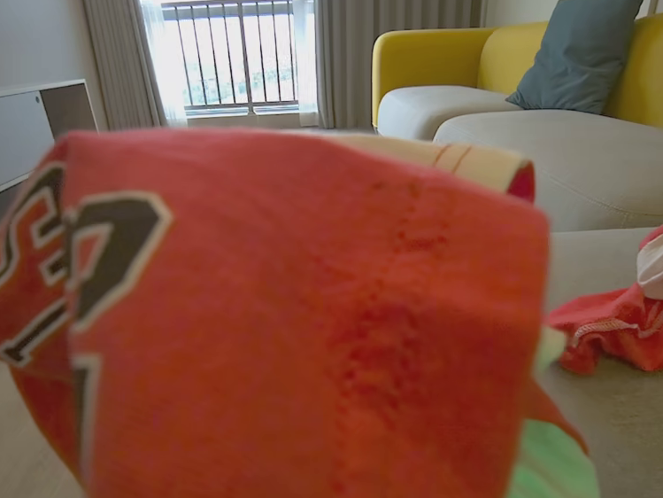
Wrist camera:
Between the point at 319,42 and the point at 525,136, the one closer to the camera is the point at 525,136.
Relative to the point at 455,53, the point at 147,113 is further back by 75 cm.
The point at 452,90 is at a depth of 211 cm.
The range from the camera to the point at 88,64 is 295 cm.
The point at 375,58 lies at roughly 266 cm from the camera.
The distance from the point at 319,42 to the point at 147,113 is 138 cm.
